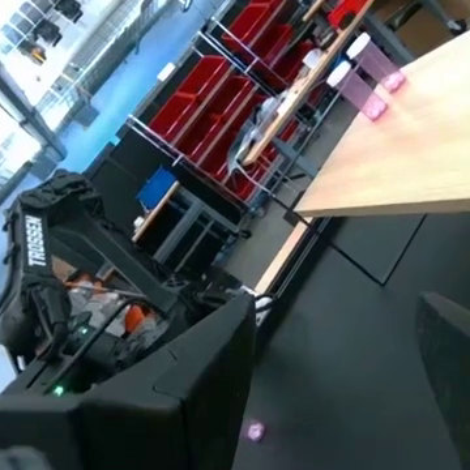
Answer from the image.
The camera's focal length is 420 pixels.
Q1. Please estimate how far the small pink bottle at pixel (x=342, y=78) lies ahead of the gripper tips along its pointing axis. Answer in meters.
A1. Roughly 0.344m

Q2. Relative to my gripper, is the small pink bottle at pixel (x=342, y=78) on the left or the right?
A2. Right

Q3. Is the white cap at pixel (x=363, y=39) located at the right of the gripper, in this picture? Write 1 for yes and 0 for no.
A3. 1

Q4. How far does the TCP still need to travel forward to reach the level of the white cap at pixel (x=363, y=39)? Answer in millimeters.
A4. Roughly 363mm

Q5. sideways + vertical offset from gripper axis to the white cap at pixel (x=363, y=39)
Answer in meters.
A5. Right by 0.057m; up by 0.092m

